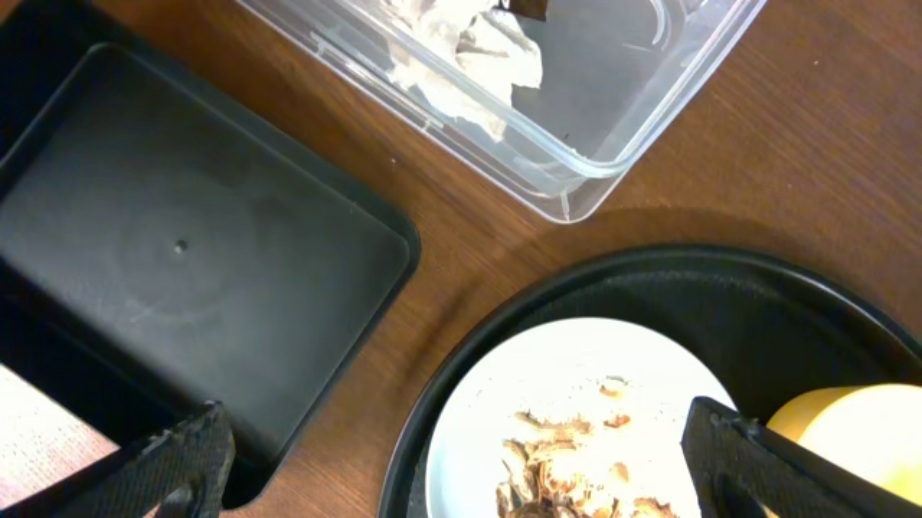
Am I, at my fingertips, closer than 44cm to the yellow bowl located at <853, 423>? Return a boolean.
true
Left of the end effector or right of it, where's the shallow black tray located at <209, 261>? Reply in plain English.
Should be left.
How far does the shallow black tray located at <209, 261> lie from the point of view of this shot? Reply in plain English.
Roughly 28.9cm from the viewpoint.
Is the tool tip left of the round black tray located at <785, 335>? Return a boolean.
true
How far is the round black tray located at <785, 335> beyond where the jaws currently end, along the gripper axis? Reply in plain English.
Still 16.9cm.
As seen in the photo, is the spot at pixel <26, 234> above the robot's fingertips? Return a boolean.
True.
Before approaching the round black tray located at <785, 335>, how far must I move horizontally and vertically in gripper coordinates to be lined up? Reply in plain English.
Move 20.2cm right and 9.7cm down.
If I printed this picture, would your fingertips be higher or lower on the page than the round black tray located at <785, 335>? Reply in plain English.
In the picture, the fingertips appear lower than the round black tray located at <785, 335>.
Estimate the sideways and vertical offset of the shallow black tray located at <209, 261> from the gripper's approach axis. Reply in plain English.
Move 15.7cm left and 5.5cm down.
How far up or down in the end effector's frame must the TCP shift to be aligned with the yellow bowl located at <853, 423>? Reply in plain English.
You'd move 12.2cm down.
